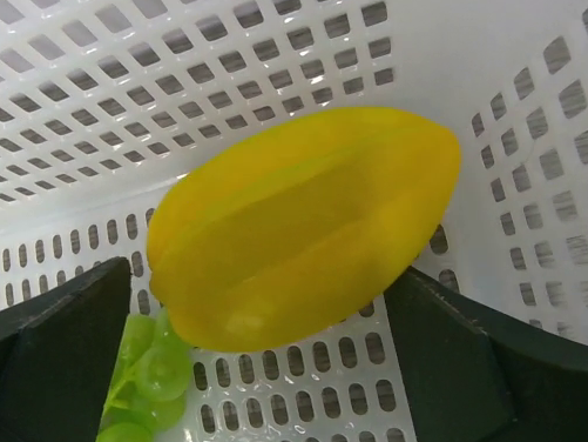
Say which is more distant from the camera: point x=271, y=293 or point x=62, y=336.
point x=271, y=293
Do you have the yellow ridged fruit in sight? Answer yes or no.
yes
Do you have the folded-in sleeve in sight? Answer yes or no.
no
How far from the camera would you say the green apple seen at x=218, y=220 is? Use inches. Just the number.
not in the image
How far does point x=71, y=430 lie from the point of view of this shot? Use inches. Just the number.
4.1
